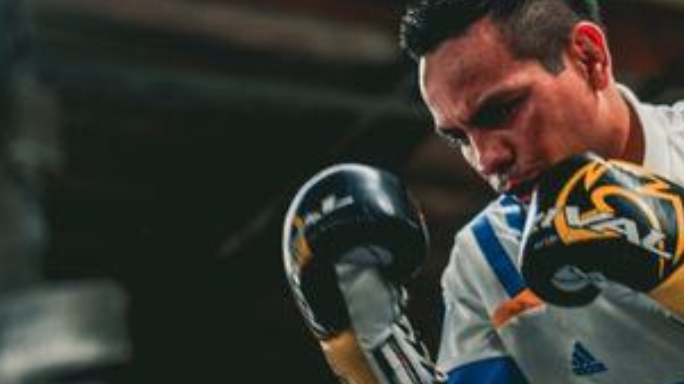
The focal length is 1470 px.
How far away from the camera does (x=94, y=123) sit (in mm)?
6787

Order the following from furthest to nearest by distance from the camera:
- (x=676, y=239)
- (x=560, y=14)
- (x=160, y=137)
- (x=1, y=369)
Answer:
(x=160, y=137) > (x=1, y=369) > (x=560, y=14) > (x=676, y=239)

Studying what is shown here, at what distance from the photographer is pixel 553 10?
6.46ft

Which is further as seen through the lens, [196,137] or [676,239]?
[196,137]

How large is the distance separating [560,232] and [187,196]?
5927 millimetres

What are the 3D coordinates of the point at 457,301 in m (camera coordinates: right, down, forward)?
(0.17, 0.16, 2.12)

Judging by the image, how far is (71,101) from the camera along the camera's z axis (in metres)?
6.44

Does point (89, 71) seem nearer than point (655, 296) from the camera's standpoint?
No

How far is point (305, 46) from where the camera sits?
631cm

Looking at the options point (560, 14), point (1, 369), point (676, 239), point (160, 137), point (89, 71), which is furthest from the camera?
point (160, 137)

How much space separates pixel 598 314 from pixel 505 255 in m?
0.19

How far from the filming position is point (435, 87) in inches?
75.4

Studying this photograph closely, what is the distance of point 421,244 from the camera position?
6.36ft

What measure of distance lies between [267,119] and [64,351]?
2472mm

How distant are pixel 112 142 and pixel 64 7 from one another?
4.14 feet

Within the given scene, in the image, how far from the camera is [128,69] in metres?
5.99

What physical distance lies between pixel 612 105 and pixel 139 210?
5847 mm

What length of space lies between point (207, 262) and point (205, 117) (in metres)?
1.34

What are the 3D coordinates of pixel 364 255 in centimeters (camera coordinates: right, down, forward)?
(3, 8, 189)

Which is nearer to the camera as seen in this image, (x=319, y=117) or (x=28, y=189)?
(x=28, y=189)

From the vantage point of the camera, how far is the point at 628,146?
1945 millimetres

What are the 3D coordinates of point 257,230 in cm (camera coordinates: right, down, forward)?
(-43, 20, 753)

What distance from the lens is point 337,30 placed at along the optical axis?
6.21 meters
